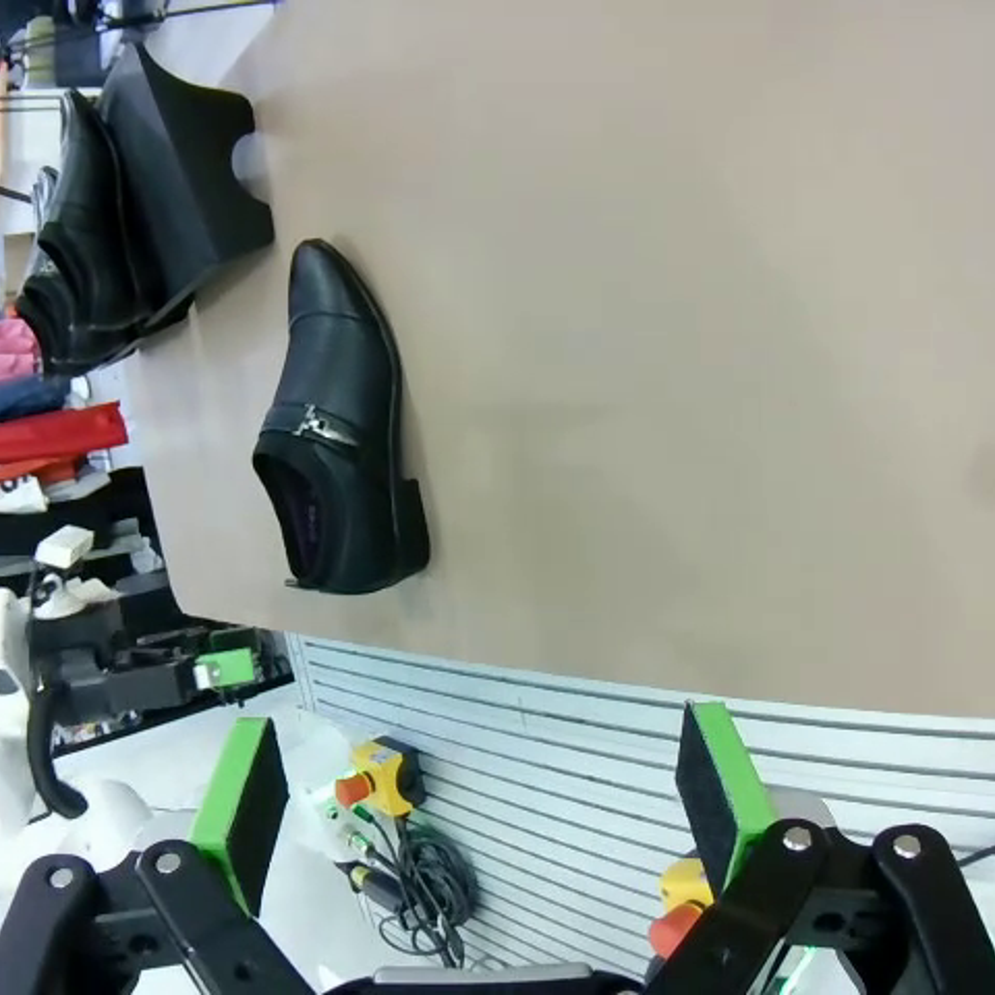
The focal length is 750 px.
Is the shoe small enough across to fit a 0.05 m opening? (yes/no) No
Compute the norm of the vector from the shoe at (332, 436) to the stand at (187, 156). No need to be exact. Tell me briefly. Close to 0.31 m.
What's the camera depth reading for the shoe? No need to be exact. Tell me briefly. Maybe 0.51 m.
